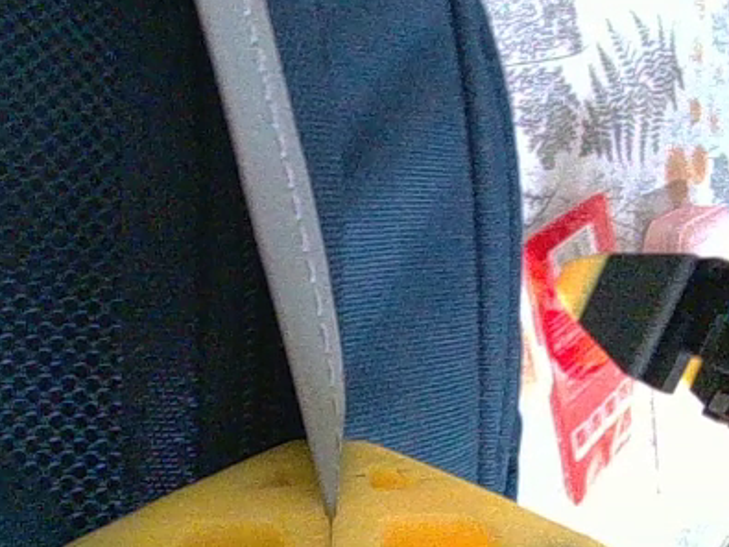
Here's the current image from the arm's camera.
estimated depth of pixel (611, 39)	43.0 cm.
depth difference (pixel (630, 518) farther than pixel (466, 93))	33.2 cm.
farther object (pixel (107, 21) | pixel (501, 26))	Pixel (501, 26).
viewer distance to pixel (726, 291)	31.7 cm.
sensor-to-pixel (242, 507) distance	7.5 cm.
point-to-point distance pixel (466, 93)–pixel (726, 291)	21.7 cm.
